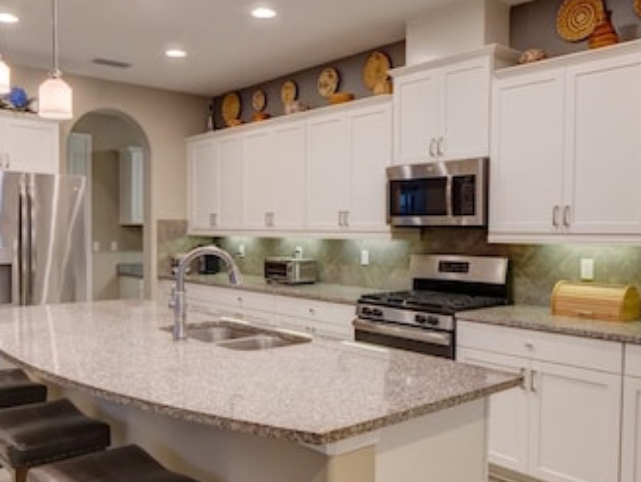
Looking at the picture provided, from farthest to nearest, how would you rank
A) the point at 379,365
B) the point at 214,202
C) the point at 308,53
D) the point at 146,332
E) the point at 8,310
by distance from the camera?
the point at 214,202 → the point at 308,53 → the point at 8,310 → the point at 146,332 → the point at 379,365

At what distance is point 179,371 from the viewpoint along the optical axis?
1901mm

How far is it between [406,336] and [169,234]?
10.6 ft

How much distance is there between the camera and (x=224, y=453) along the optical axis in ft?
6.12

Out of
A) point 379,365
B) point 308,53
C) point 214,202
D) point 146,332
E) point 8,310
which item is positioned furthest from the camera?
point 214,202

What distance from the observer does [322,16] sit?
4.10m

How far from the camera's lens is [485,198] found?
3.76m

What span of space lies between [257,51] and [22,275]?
8.18 feet

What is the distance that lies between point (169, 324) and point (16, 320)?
732mm

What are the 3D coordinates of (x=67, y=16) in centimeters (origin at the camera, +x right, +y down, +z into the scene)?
(-167, -147, 401)

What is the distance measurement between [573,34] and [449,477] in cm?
277

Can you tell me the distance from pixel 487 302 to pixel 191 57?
3028mm

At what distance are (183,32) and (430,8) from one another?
1.71 meters

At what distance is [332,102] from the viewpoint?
5.01 m

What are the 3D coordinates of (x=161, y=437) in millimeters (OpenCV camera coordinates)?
(-557, 690, 2116)

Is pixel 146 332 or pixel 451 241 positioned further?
pixel 451 241

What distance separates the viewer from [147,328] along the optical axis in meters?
2.69

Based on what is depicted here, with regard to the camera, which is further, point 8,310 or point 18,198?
point 18,198

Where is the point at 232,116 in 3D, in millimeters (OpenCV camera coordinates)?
(-895, -1246, 6180)

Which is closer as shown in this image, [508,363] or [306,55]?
[508,363]

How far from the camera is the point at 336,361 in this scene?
215cm

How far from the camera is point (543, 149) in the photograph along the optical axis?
3517 millimetres

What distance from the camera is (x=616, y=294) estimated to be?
10.7 ft
